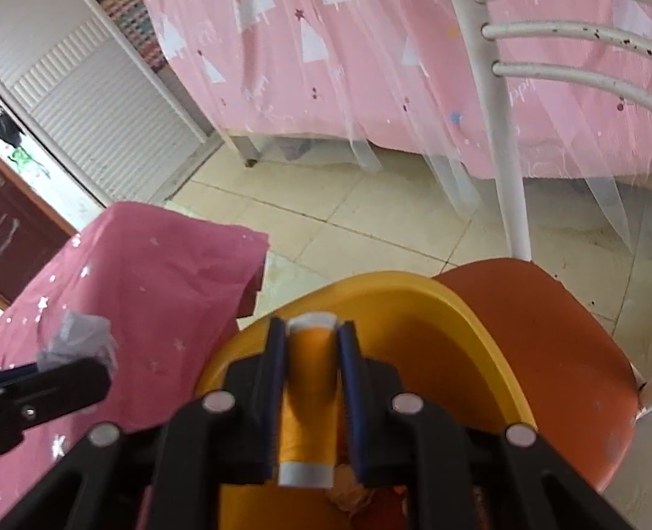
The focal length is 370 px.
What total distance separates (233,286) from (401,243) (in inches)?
33.77

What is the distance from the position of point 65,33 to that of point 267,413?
236.2 cm

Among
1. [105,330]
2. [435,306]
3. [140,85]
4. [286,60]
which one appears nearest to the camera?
[105,330]

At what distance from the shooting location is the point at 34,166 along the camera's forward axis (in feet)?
6.455

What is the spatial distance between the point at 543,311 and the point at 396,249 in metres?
0.752

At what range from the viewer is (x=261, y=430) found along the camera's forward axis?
2.90 inches

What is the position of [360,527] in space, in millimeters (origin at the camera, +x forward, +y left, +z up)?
(325, -39, -281)

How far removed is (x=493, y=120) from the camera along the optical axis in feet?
1.071

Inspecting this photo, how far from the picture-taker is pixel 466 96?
74.9 cm

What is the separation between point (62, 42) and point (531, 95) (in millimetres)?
2241

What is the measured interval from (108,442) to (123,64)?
234.1 cm

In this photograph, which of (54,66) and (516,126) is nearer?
(516,126)

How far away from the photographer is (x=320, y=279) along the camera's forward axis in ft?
3.937

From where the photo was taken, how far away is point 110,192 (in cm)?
194.0

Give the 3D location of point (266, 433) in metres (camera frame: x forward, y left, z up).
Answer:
(0.073, 0.012, -0.036)

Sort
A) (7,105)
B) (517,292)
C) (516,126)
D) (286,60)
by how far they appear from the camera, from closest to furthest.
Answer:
(517,292)
(516,126)
(286,60)
(7,105)

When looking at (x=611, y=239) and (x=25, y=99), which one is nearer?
(x=611, y=239)

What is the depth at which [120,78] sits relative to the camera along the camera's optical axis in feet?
5.705

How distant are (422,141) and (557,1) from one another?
514 mm

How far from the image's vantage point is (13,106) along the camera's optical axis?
1.352 m

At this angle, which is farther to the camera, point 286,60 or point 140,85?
point 140,85

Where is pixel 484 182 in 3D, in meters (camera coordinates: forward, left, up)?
(0.900, -0.416, 0.211)

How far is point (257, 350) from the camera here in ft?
0.888
